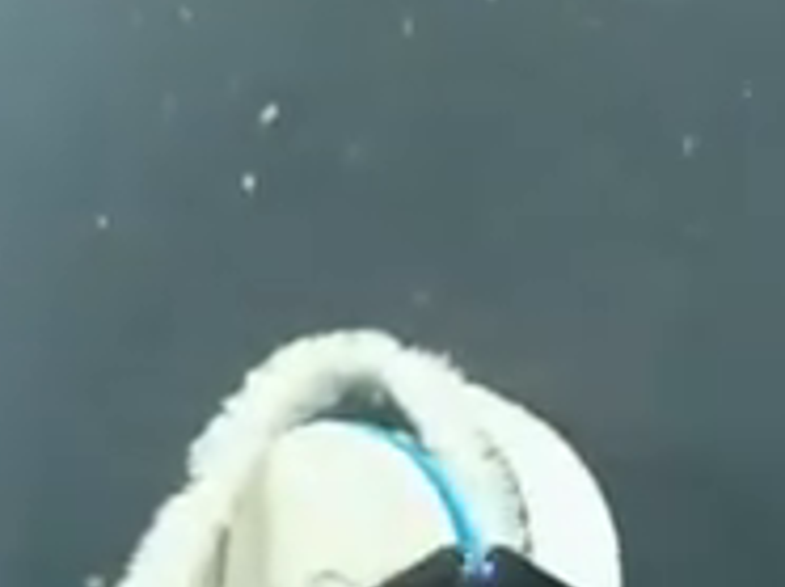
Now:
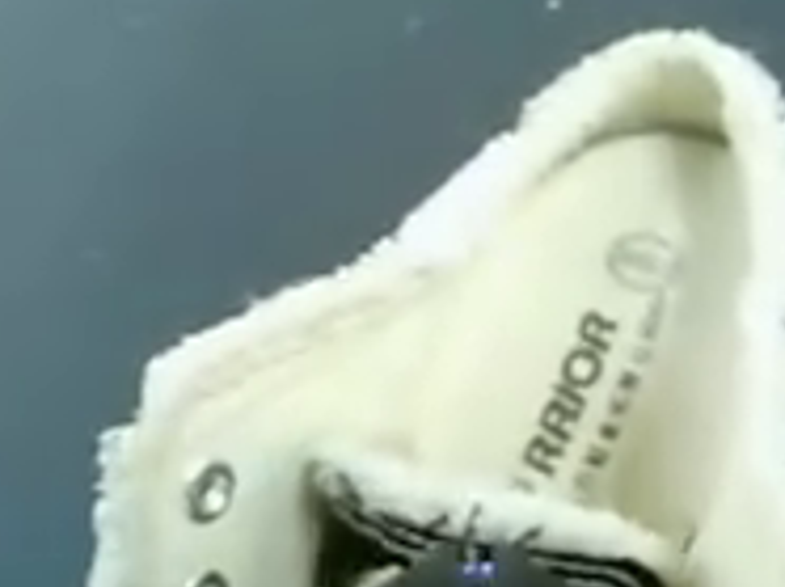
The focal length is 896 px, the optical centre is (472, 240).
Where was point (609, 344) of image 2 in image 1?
out of view
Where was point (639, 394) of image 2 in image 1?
out of view
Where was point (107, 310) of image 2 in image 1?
out of view
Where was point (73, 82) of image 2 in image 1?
out of view
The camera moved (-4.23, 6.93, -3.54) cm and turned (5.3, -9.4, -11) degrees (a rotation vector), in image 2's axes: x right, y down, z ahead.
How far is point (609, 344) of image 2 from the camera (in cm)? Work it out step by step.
Match in image 1: out of view, so can't triangulate
Estimated depth ≈ 17.8 cm
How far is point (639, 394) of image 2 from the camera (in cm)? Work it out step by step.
Match in image 1: out of view, so can't triangulate
Estimated depth ≈ 17.1 cm
